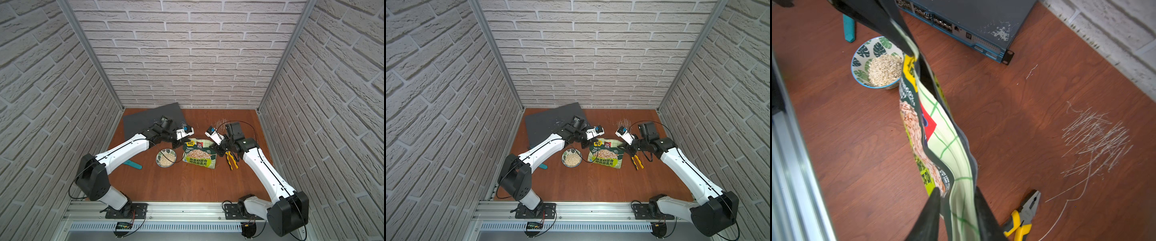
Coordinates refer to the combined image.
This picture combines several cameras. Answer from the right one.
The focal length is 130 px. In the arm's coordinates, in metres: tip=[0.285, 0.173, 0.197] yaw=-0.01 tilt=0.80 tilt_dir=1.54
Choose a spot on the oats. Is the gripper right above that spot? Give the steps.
Oats: pixel (885, 68)
Spot straight below the gripper: (958, 195)
Error right in the picture ≈ -0.167 m
Error up in the picture ≈ 0.219 m
Picture right, in the arm's axes = (cos(yaw), sin(yaw)) = (cos(-0.01), sin(-0.01)) = (1.000, -0.010)
Picture up, in the arm's axes = (-sin(yaw), cos(yaw)) = (0.010, 1.000)
Move = error right · picture right + error up · picture up = -0.167 · (1.000, -0.010) + 0.219 · (0.010, 1.000) = (-0.165, 0.221) m
Goal = tip + move = (0.285, 0.173) + (-0.165, 0.221) = (0.120, 0.394) m
Distance to move = √((-0.165)² + 0.221²) = 0.276 m
Lined up (within 0.02 m)? 0.276 ≥ 0.02, so no
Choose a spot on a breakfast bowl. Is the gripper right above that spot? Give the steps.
Breakfast bowl: pixel (863, 52)
Spot straight below the gripper: (958, 195)
Error right in the picture ≈ -0.215 m
Error up in the picture ≈ 0.247 m
Picture right, in the arm's axes = (cos(yaw), sin(yaw)) = (cos(-0.01), sin(-0.01)) = (1.000, -0.010)
Picture up, in the arm's axes = (-sin(yaw), cos(yaw)) = (0.010, 1.000)
Move = error right · picture right + error up · picture up = -0.215 · (1.000, -0.010) + 0.247 · (0.010, 1.000) = (-0.213, 0.249) m
Goal = tip + move = (0.285, 0.173) + (-0.213, 0.249) = (0.072, 0.422) m
Distance to move = √((-0.213)² + 0.249²) = 0.328 m
Lined up (within 0.02 m)? 0.328 ≥ 0.02, so no
